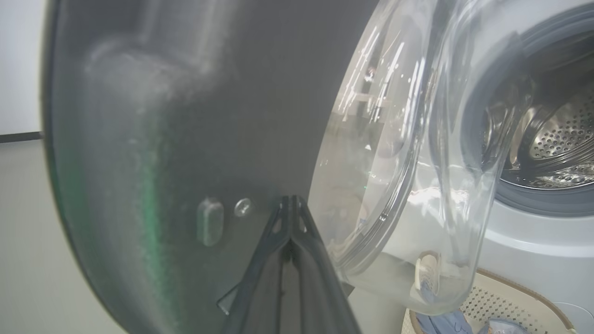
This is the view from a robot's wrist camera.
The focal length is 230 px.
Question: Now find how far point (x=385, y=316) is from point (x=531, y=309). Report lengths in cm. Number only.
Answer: 28.5

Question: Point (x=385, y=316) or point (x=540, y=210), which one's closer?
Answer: point (x=540, y=210)

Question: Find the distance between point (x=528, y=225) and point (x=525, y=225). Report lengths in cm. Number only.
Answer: 0.5

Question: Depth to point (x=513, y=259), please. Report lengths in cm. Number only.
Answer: 43.3

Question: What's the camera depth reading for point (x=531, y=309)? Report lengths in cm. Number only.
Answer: 42.6

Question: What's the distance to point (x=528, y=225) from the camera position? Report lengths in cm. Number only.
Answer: 41.1

